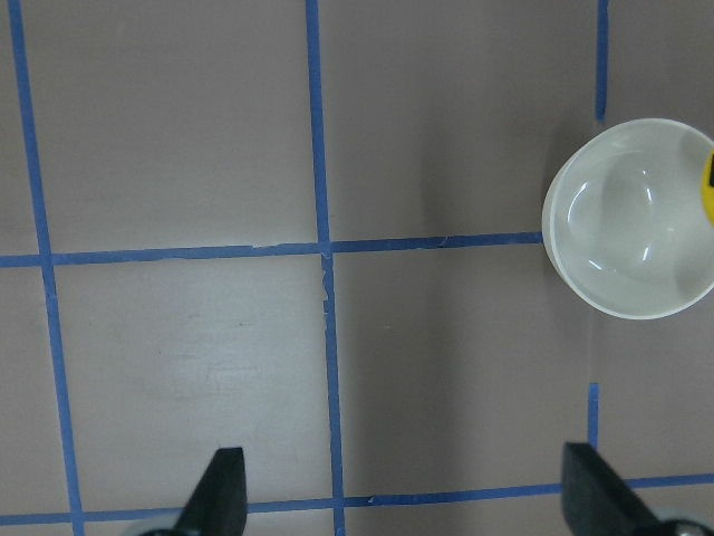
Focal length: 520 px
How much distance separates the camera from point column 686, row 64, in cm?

Somewhere near 44.6 centimeters.

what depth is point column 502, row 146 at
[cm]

It's roughly 45.0 centimeters from the lens.

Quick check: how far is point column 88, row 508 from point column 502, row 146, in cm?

Best guess: 50.0 centimeters.

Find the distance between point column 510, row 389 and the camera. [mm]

479 millimeters or so.

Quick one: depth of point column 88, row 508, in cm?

It's roughly 47.9 centimeters from the lens.

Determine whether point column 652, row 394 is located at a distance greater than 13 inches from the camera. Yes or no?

Yes.

